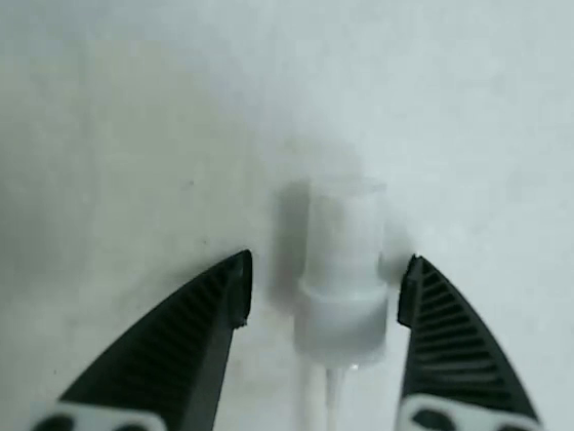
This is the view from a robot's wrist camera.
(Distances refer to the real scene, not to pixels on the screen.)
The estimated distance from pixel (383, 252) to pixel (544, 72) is 5.9 centimetres.
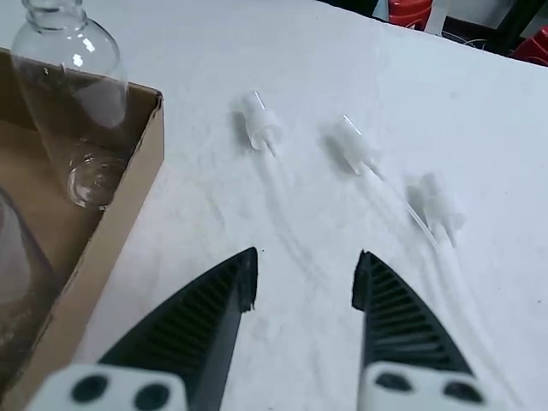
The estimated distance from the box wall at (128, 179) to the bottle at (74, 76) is 5.3 centimetres.
